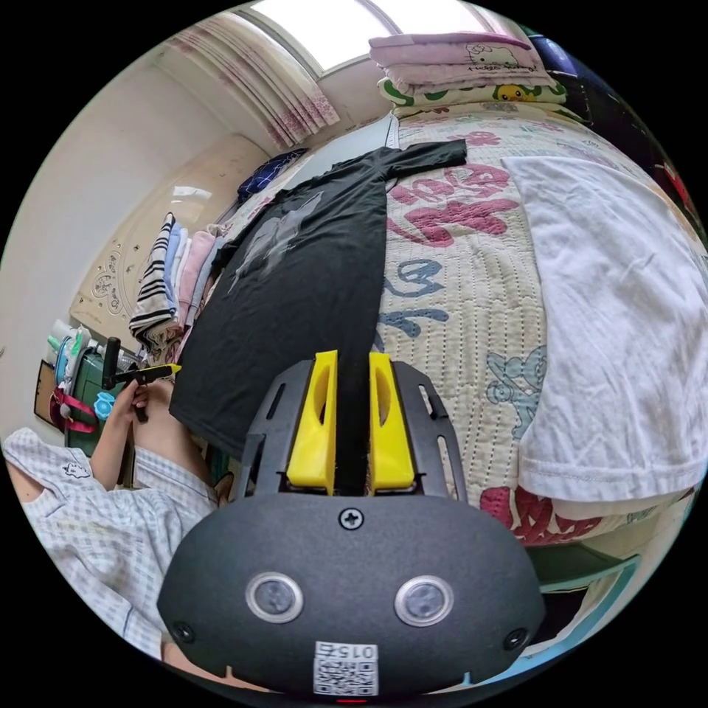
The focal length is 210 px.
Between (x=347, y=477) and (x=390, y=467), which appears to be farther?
(x=347, y=477)

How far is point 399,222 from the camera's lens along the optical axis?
254 millimetres

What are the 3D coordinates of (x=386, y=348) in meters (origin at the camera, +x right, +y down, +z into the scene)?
(0.032, -0.010, 0.189)

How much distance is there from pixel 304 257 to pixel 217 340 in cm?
22.1

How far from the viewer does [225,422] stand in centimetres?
24.1

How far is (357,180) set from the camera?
1.090ft

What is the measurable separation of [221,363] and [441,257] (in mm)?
347

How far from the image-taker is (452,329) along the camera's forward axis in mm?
165

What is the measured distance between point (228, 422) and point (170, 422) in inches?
12.37

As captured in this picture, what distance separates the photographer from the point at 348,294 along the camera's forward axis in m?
0.220

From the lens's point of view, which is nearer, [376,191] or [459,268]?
[459,268]

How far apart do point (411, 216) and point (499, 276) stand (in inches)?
6.30

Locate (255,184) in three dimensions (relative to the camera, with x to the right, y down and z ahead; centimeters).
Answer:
(-65.9, -119.7, 104.9)

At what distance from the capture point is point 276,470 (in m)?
0.060

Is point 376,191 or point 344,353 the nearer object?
point 344,353

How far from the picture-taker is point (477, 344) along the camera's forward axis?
15.0cm

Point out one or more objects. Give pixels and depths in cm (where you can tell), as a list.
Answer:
- white garment (619, 310)
- shirt (310, 280): 26.0 cm

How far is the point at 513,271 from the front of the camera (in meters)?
0.149
